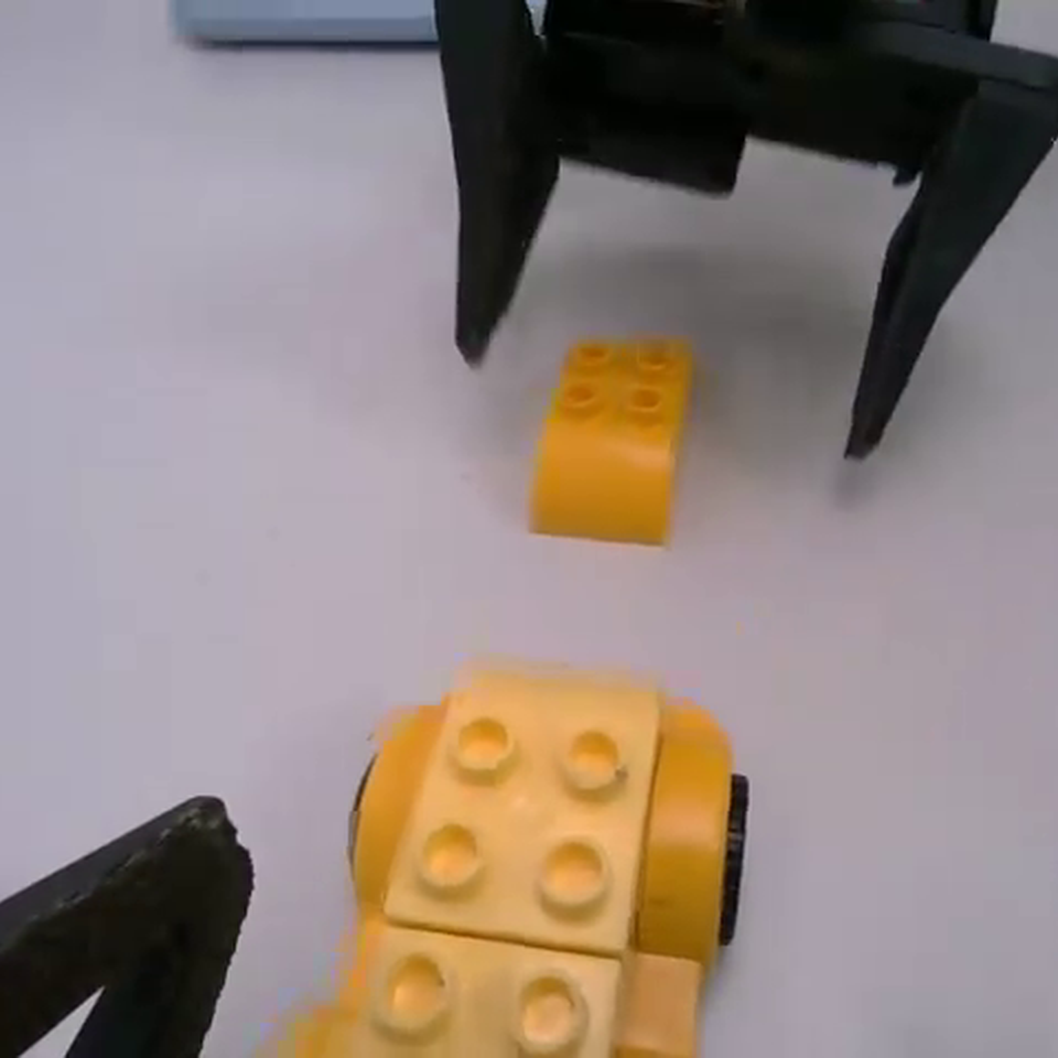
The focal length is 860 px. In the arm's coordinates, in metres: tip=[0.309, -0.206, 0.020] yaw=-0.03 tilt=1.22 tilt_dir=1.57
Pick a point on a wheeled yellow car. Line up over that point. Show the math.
Wheeled yellow car: at (523, 847)
Where the gripper would land: (671, 954)
Offset right in the image ≈ -0.019 m
Offset up in the image ≈ 0.008 m
Image right, in the arm's axes = (cos(yaw), sin(yaw)) = (cos(-0.03), sin(-0.03)) = (1.000, -0.030)
Image up, in the arm's axes = (-sin(yaw), cos(yaw)) = (0.030, 1.000)
Move = offset right * image right + offset up * image up = -0.019 * (1.000, -0.030) + 0.008 * (0.030, 1.000) = (-0.019, 0.009) m
Goal = tip + move = (0.309, -0.206) + (-0.019, 0.009) = (0.290, -0.197) m
Distance to move = sqrt((-0.019)^2 + 0.009^2) = 0.021 m
Lined up already (within 0.02 m)? 0.021 >= 0.02, so no
